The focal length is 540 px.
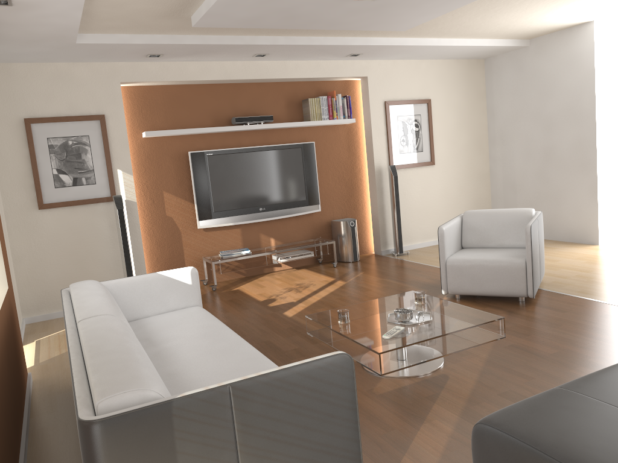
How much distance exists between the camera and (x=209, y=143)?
621 centimetres

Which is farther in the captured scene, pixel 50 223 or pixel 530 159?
pixel 530 159

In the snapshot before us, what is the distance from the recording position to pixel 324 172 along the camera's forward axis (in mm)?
6896

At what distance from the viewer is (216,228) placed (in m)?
6.33

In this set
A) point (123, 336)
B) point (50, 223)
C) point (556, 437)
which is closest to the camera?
point (556, 437)

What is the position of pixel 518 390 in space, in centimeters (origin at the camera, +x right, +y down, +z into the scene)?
(114, 86, 290)

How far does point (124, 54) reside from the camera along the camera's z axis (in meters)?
5.17

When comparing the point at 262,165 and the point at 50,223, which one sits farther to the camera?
the point at 262,165

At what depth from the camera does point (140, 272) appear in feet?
18.8

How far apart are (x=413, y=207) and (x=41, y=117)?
15.0 ft

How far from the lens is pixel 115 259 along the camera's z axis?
18.4 ft

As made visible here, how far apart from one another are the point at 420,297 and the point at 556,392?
1.54 metres

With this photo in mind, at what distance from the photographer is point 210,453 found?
1.70 metres

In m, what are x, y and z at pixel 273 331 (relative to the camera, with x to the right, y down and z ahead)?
(-0.29, 0.81, 4.31)

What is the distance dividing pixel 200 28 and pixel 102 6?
3.44ft

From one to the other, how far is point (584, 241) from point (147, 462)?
6.31 metres

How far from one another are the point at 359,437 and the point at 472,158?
6.33m

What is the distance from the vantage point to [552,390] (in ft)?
7.06

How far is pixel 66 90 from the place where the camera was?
5286mm

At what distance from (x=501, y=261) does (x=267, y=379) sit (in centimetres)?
316

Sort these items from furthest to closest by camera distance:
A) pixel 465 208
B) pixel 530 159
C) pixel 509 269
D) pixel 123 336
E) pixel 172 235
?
pixel 465 208 → pixel 530 159 → pixel 172 235 → pixel 509 269 → pixel 123 336

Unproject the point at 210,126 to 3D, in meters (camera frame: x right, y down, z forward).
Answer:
(-1.14, -1.22, 6.20)

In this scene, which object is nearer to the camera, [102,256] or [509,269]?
[509,269]
